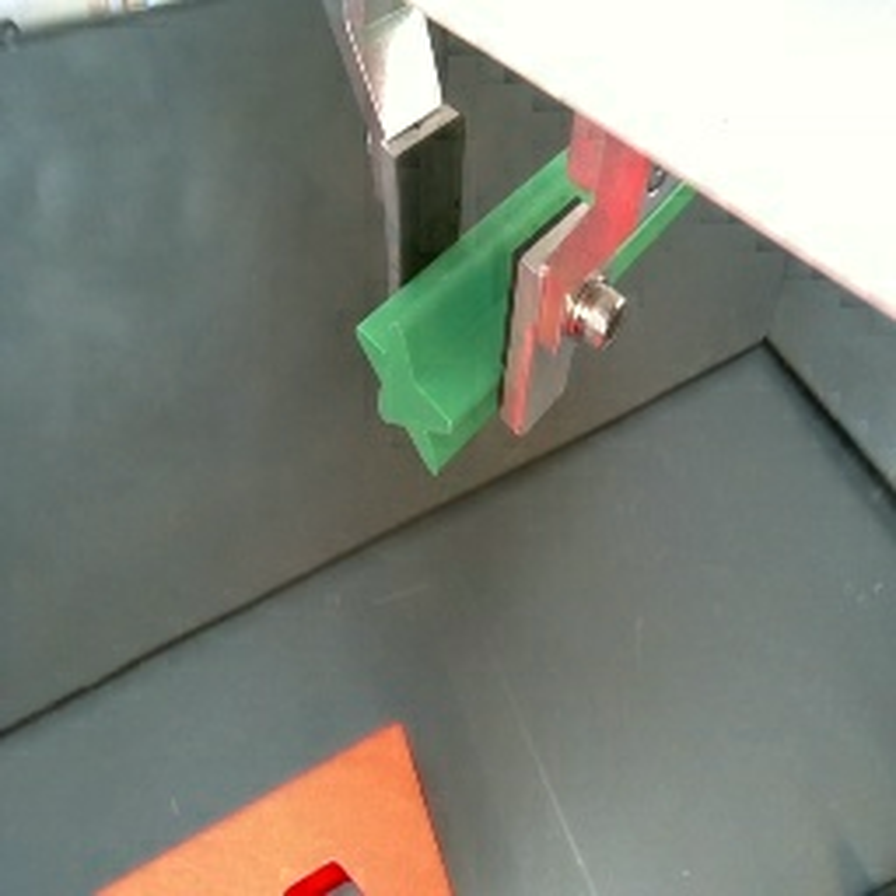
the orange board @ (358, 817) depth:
197 mm
